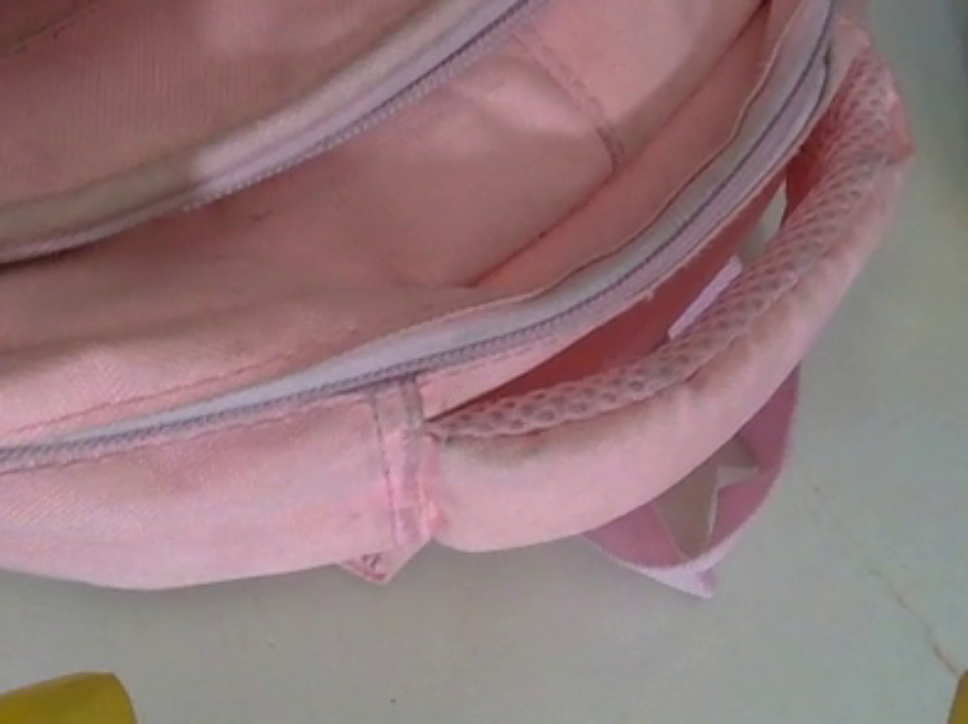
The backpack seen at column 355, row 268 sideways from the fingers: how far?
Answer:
left 2.8 centimetres
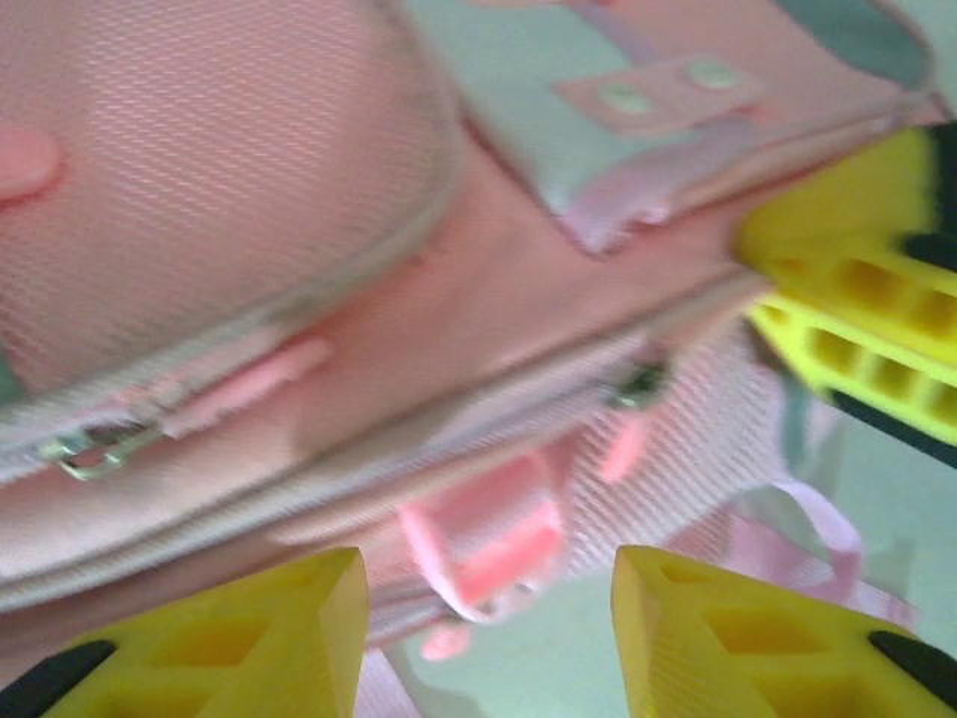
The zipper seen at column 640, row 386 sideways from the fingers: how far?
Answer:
right 3.0 centimetres
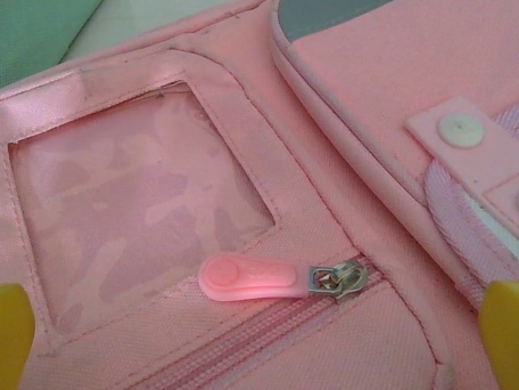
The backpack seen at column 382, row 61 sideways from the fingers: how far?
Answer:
right 4.9 centimetres
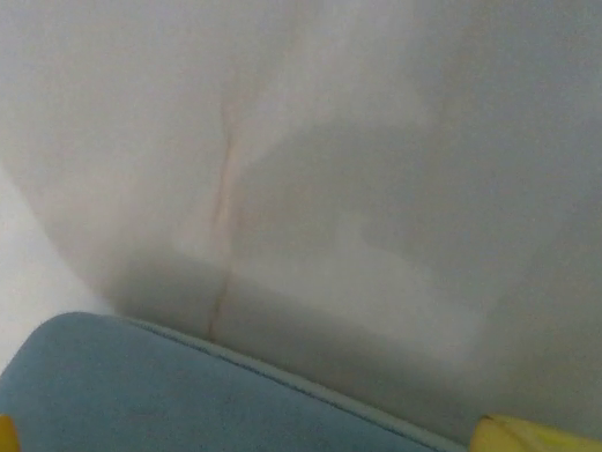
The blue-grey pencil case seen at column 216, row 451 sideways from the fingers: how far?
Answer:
left 0.5 centimetres
